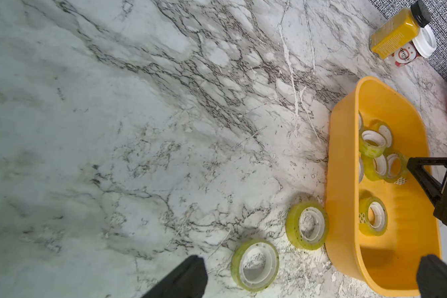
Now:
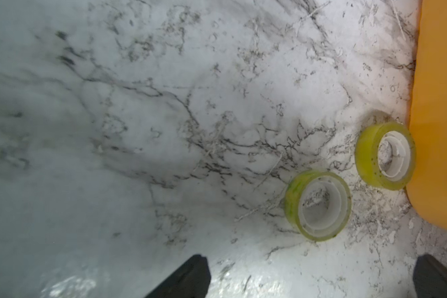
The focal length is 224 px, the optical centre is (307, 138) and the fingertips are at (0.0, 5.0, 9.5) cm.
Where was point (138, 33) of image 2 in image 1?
[141, 160]
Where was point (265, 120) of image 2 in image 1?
[219, 206]
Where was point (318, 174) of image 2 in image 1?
[255, 241]
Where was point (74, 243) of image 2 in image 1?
out of view
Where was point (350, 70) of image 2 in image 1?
[281, 167]
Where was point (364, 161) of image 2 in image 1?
[291, 230]
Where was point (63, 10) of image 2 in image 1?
[98, 152]
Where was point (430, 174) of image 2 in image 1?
[335, 236]
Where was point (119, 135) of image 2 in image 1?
[120, 225]
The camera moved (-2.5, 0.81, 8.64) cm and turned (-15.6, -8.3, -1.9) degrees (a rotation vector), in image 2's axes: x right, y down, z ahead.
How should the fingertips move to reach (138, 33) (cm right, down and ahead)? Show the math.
In image 1: (141, 160)
Lens distortion: small, but non-square pixels can throw off triangulation
Estimated depth ~ 10.6 cm
Right of the camera ~ -8.0 cm
Down from the camera ~ -4.7 cm
From the fingertips = (right, down, depth) - fingertips = (-8.0, -4.7, 10.6) - (0.0, 5.0, 9.5) = (-8.0, -9.7, 1.1) cm
Between the fingers? no
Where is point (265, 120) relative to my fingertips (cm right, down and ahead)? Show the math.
In image 1: (219, 206)
Lens distortion: small, but non-square pixels can throw off triangulation
Estimated depth ~ 13.5 cm
Right of the camera = (x - centre x) * depth / focal length = (265 - 307) * 13.5 / 224 = -2.5 cm
Down from the camera = (y - centre y) * depth / focal length = (120 - 138) * 13.5 / 224 = -1.1 cm
From the fingertips = (right, down, depth) - fingertips = (-2.5, -1.1, 13.5) - (0.0, 5.0, 9.5) = (-2.5, -6.1, 4.0) cm
Between the fingers? no
